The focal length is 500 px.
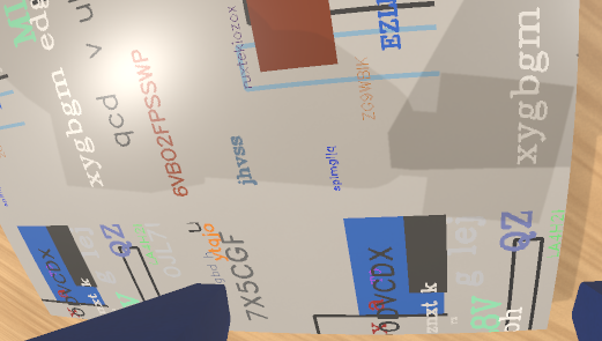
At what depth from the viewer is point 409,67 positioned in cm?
10.6

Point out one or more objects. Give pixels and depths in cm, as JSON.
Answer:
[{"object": "book", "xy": [280, 117], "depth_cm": 11.9}]

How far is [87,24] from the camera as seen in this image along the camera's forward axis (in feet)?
0.386

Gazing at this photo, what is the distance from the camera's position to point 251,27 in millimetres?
110

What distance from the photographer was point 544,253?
12.2 centimetres

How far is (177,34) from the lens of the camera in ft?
0.374

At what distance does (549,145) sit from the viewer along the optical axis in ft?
0.351

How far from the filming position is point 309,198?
129mm

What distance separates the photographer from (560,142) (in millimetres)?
106
